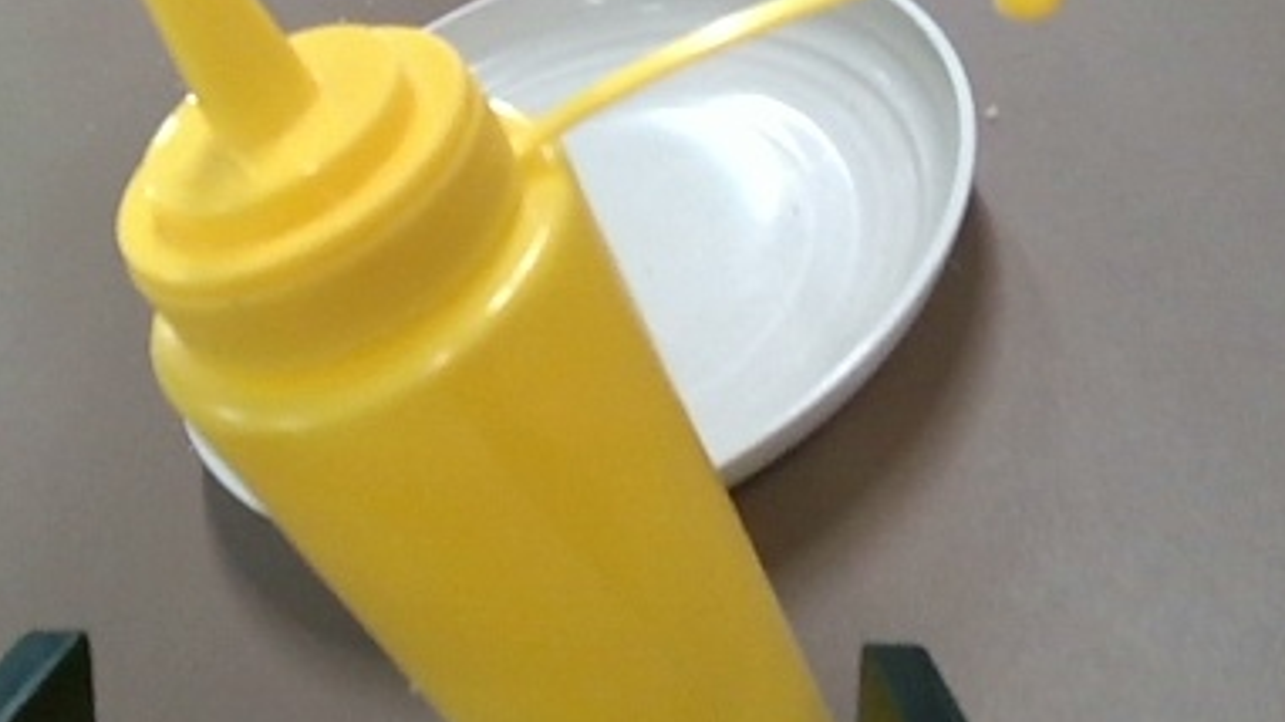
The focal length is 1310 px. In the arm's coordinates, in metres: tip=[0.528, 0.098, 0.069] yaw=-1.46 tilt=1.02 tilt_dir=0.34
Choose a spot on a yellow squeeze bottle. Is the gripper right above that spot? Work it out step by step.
Yellow squeeze bottle: pixel (399, 325)
Spot straight below the gripper: (489, 669)
Error right in the picture ≈ 0.020 m (measured parallel to the ground, though from here the point appears left of the landing spot)
Error up in the picture ≈ -0.006 m (measured parallel to the ground, though from here the point appears above the landing spot)
Picture right, in the arm's axes = (cos(yaw), sin(yaw)) = (cos(-1.46), sin(-1.46)) = (0.111, -0.994)
Picture up, in the arm's axes = (-sin(yaw), cos(yaw)) = (0.994, 0.111)
Move = error right × picture right + error up × picture up = 0.020 × (0.111, -0.994) + (-0.006) × (0.994, 0.111) = (-0.004, -0.021) m
Target = tip + move = (0.528, 0.098) + (-0.004, -0.021) = (0.524, 0.077) m
Distance to move = √((-0.004)² + (-0.021)²) = 0.021 m
Lined up (within 0.02 m)? 0.021 ≥ 0.02, so no
